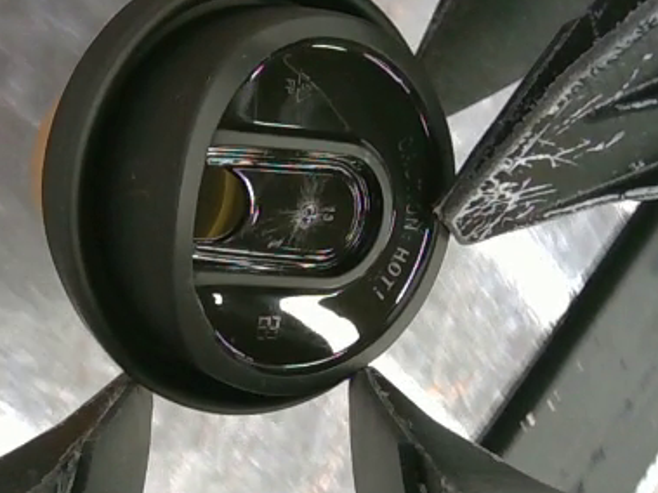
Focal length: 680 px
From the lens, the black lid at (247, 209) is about 122 mm away.
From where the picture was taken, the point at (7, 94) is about 189 mm away.
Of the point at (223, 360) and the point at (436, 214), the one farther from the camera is the point at (436, 214).
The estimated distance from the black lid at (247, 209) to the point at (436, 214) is 42 mm.
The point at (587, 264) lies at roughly 350 mm from the camera.
